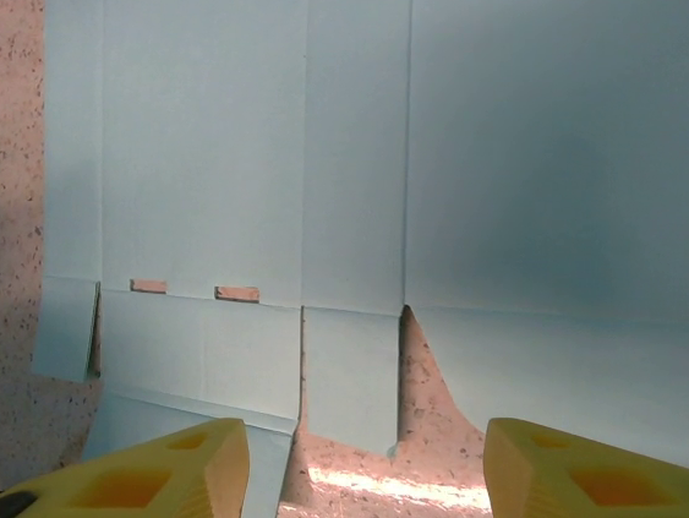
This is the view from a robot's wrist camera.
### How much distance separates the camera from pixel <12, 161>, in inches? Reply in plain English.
The estimated depth of pixel <12, 161> from the camera is 9.2 in.

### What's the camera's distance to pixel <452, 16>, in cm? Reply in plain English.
The estimated depth of pixel <452, 16> from the camera is 14.2 cm.

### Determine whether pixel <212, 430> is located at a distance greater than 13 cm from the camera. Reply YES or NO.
NO

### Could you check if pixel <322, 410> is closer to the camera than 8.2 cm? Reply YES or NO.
NO

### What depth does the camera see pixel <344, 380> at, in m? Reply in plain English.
Relative to the camera, pixel <344, 380> sits at a depth of 0.160 m.

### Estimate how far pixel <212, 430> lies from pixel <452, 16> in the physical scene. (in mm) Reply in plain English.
Pixel <452, 16> and pixel <212, 430> sit about 130 mm from each other.

